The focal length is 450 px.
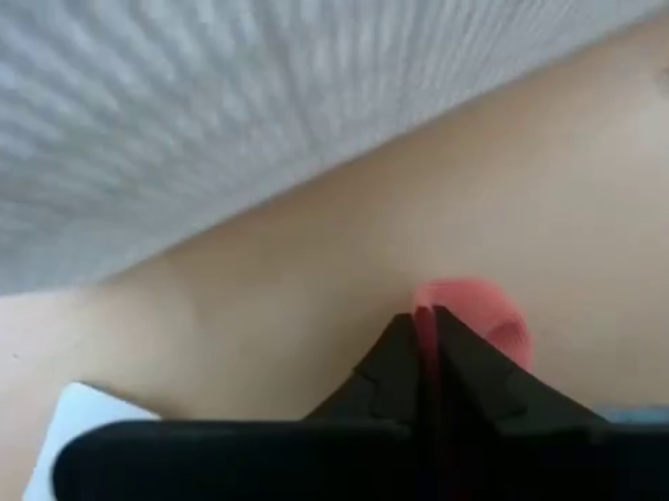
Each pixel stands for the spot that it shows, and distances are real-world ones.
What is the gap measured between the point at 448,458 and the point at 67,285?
0.10 meters

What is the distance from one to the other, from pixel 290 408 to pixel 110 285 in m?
0.06

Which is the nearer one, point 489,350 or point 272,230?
point 489,350

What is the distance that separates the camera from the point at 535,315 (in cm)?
12.3

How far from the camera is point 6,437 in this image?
0.12 metres

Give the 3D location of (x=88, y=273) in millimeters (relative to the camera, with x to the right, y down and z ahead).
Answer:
(-62, 6, 120)

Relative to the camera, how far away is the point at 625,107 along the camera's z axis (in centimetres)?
12.7

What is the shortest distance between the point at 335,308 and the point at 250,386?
1.21 inches

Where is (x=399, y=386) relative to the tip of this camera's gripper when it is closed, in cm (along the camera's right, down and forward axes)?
(-1.0, 0.0, -4.1)

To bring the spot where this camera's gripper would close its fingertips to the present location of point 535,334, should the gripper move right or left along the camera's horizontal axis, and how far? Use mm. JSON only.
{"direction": "right", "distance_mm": 37}

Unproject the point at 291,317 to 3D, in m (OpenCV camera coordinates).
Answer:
(-0.011, 0.019, 0.125)

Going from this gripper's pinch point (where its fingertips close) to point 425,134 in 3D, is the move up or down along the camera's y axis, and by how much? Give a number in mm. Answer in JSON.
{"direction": "up", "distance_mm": 54}

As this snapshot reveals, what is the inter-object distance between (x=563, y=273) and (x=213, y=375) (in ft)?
0.33

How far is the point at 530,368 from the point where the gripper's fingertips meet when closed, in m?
0.04

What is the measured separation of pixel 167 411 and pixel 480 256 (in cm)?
9.5

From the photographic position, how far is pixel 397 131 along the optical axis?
124 millimetres

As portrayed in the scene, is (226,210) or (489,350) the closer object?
(489,350)

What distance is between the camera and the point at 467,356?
76mm

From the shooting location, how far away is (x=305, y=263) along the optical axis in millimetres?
127

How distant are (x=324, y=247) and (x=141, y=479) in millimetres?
94

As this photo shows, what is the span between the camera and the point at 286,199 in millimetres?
131

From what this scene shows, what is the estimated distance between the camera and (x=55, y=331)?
0.422ft

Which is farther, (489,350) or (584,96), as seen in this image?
(584,96)

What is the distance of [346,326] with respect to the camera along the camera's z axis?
0.12 metres

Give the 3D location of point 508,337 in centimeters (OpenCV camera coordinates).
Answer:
(4.9, 2.5, 12.3)
